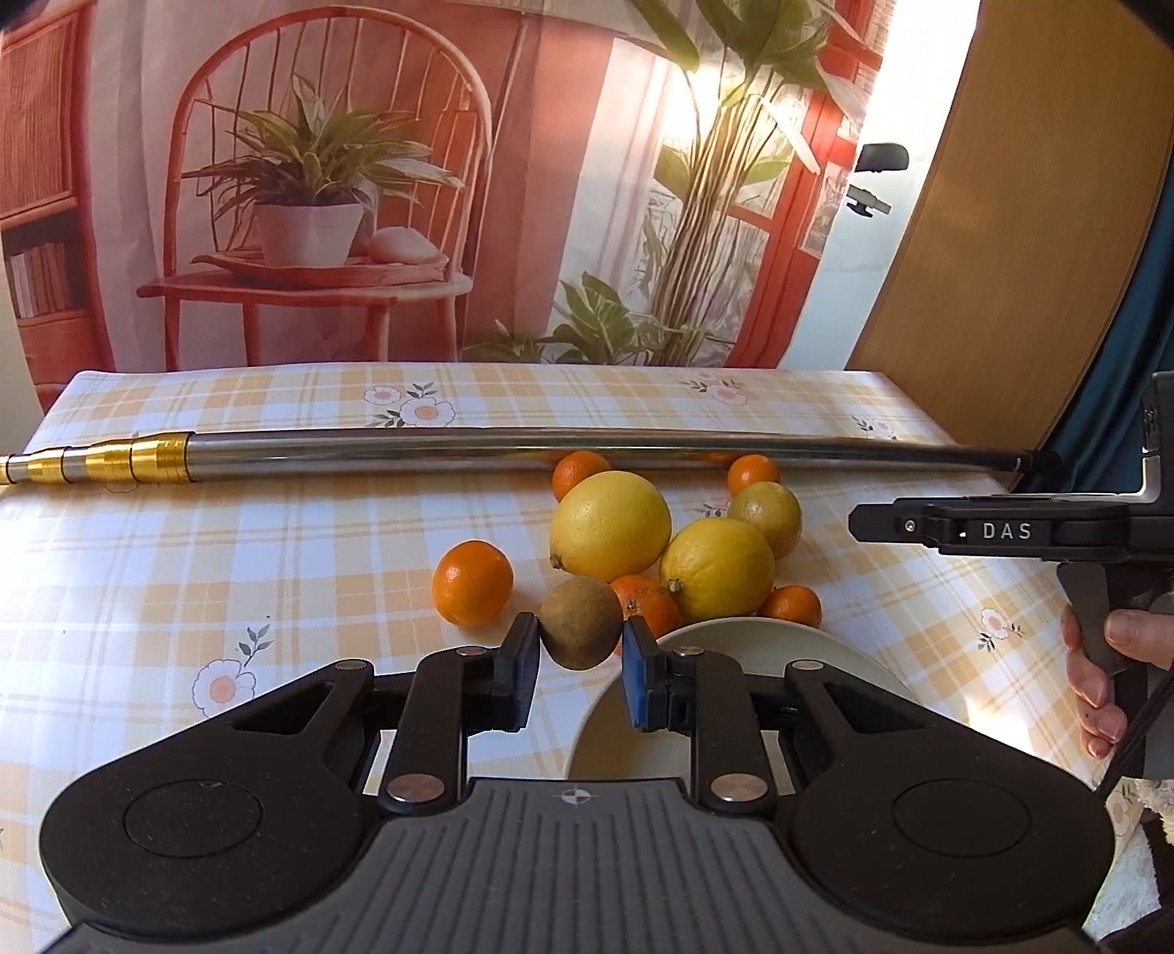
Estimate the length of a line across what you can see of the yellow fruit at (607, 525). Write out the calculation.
Actual size ≈ 5.7 cm
Edge pixels: (555, 512), (668, 540)
Size in pixels = √((668 - 555)² + (540 - 512)²) = 116 px
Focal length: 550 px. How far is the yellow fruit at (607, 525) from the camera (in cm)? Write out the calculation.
Depth = focal length × actual size / size in pixels = 550 × 5.7 / 116 = 27.0 cm
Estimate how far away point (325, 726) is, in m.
0.071
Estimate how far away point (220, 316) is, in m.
0.593
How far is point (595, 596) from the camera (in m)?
0.150
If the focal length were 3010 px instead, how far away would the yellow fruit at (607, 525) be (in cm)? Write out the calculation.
Depth = focal length × actual size / size in pixels = 3010 × 5.7 / 116 = 147.9 cm
